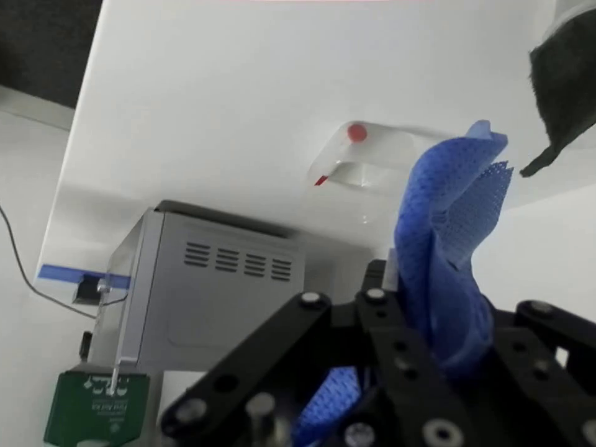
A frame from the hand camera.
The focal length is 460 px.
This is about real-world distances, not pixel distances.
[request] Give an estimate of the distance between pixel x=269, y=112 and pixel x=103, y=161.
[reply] approx 26.0 centimetres
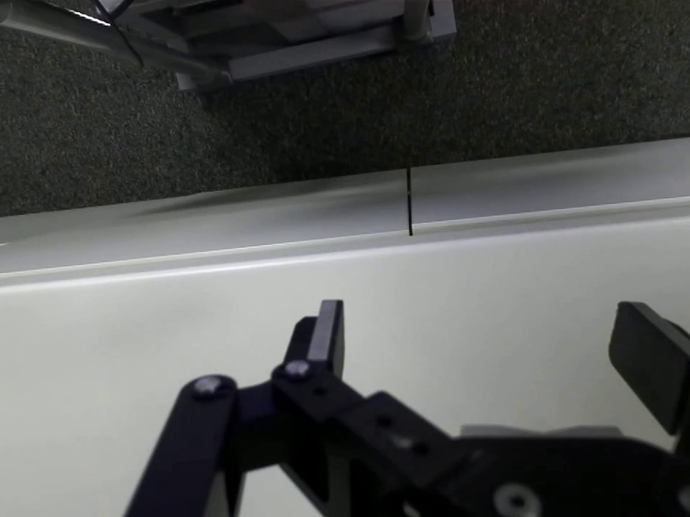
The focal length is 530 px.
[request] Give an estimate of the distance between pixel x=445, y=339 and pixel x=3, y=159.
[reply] approx 128.8 centimetres
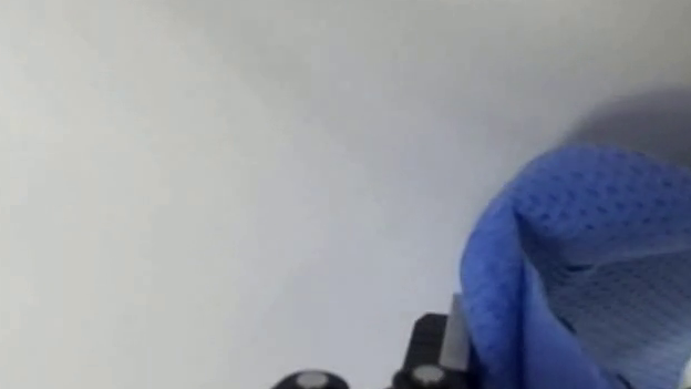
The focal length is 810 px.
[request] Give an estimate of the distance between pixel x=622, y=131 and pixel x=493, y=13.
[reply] approx 5.7 centimetres
